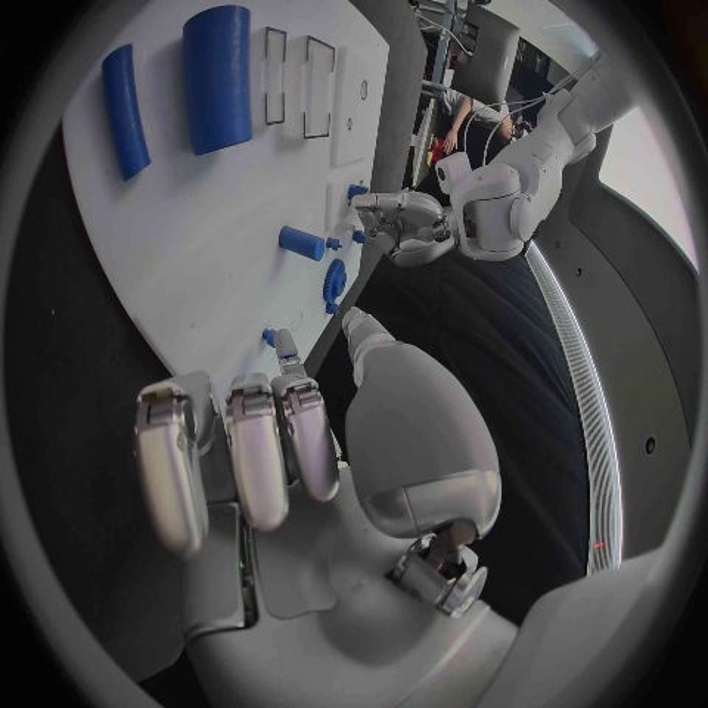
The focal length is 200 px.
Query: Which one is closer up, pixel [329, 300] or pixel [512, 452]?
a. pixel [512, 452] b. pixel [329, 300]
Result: b. pixel [329, 300]
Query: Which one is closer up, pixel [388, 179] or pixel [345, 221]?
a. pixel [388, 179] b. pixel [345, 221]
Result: b. pixel [345, 221]
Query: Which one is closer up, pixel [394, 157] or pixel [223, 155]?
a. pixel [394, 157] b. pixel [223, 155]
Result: b. pixel [223, 155]
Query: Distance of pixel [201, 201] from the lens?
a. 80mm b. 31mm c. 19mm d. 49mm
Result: a. 80mm
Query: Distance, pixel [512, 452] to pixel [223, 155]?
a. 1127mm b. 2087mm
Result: a. 1127mm
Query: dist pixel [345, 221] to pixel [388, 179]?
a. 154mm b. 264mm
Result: b. 264mm
